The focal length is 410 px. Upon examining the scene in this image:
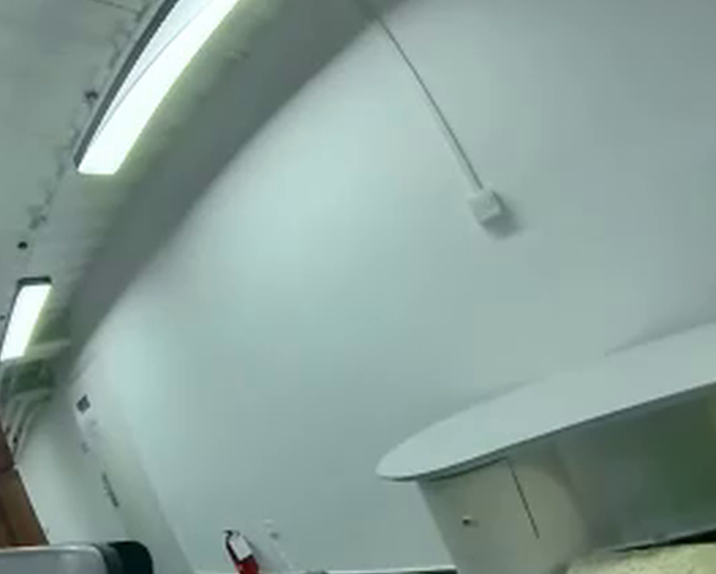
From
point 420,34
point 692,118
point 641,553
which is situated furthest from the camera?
point 420,34

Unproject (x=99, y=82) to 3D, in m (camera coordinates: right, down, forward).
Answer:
(-1.132, -0.967, 1.652)

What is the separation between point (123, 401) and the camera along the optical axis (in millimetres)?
2746

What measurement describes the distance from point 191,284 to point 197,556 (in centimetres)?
197.2

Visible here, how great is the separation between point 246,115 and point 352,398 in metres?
1.41

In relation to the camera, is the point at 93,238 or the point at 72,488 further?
the point at 72,488

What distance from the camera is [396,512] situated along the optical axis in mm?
1566

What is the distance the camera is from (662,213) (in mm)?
1075

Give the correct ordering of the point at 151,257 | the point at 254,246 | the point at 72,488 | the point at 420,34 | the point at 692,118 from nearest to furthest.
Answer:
the point at 692,118 < the point at 420,34 < the point at 254,246 < the point at 151,257 < the point at 72,488

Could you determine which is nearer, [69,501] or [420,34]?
[420,34]

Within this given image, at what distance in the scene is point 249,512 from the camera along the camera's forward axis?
2.08 meters

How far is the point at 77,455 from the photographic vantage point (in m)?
3.46

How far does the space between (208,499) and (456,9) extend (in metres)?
2.81

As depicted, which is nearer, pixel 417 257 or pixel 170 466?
pixel 417 257

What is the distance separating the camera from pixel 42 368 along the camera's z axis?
363.6 cm

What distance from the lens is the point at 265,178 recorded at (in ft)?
6.18

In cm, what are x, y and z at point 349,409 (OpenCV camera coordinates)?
(-3.4, 51.5, 168.0)

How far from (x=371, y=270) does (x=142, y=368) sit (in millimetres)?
1880

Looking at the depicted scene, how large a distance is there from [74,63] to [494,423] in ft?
6.82

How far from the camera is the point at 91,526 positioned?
11.688 feet

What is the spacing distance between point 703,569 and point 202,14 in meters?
1.95

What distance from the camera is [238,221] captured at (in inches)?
78.18

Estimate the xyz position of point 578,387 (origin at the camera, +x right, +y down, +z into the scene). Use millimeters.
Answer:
(573, 240, 968)
